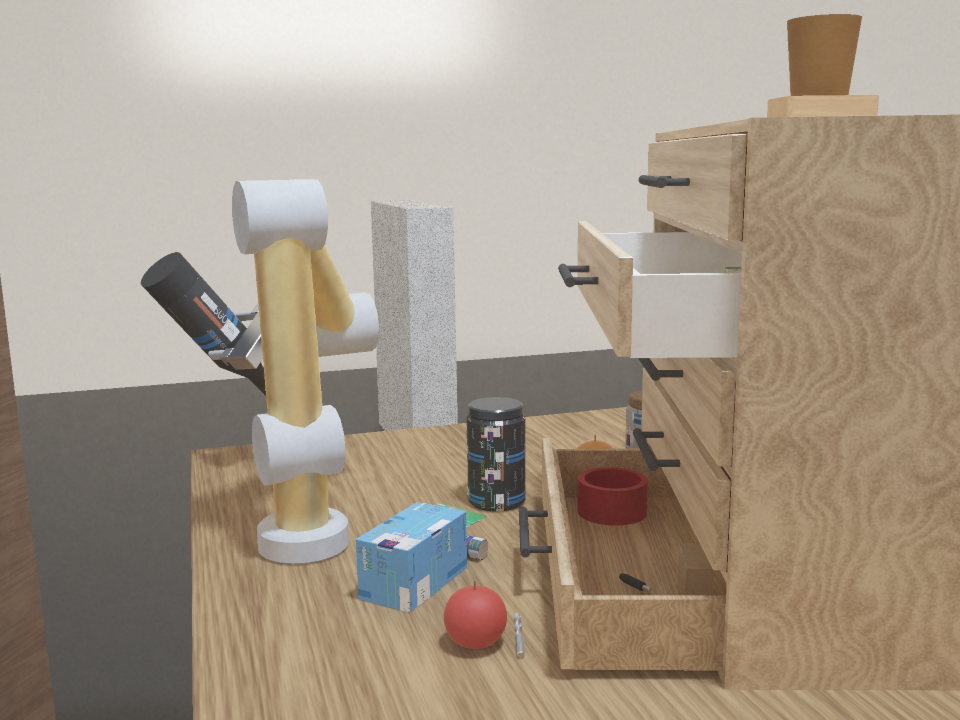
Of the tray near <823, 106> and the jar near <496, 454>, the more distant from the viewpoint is the jar.
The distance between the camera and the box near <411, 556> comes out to 100 cm.
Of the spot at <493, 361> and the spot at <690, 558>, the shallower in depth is the spot at <690, 558>.
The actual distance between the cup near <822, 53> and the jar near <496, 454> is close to 64 cm.
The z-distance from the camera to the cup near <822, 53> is 94 cm.
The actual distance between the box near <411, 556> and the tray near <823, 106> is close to 62 cm.
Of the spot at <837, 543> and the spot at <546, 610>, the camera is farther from the spot at <546, 610>.
